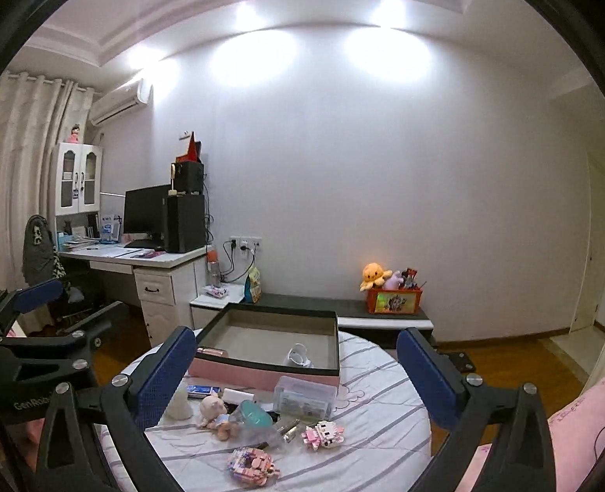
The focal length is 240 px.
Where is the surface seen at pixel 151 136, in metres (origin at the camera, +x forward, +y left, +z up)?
(1.577, 1.248, 0.945)

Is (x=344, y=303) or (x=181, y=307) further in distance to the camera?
(x=344, y=303)

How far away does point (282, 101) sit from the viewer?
4.662 ft

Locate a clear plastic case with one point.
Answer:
(305, 396)

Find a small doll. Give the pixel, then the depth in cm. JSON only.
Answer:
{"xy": [215, 412], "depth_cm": 25.9}

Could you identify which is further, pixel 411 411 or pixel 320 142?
pixel 320 142

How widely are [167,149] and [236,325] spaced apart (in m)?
1.66

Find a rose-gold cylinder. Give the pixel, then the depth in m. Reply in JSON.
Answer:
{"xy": [212, 351], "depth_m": 0.379}

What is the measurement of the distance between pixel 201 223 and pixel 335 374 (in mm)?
1409

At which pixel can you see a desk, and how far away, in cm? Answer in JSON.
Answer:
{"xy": [143, 263], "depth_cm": 113.5}

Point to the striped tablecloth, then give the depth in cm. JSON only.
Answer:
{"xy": [378, 423], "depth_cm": 26.6}

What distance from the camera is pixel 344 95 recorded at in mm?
1366

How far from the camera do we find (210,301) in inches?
52.38

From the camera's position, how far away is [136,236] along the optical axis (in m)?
1.65

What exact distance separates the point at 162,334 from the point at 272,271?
32.55 inches

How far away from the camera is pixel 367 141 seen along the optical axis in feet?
4.57

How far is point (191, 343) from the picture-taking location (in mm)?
96

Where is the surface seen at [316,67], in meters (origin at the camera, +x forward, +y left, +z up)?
(1.355, -0.111, 1.265)

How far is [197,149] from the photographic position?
1410 mm

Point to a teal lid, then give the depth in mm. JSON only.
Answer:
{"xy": [255, 413], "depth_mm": 250}

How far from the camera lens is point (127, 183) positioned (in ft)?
5.47

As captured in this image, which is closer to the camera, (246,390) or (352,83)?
(246,390)

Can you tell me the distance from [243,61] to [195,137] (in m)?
0.71
